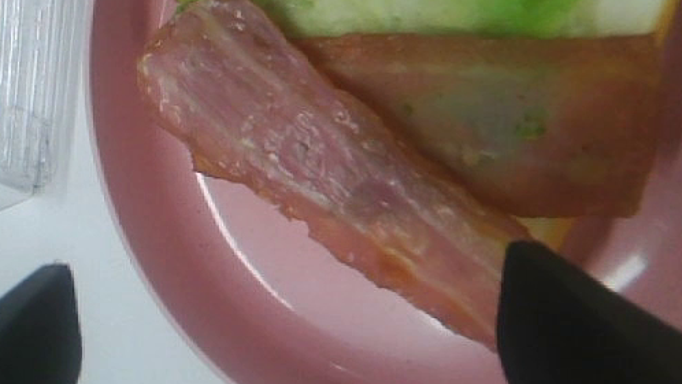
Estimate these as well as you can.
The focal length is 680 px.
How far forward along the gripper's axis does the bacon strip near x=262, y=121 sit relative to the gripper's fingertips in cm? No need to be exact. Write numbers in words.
eight centimetres
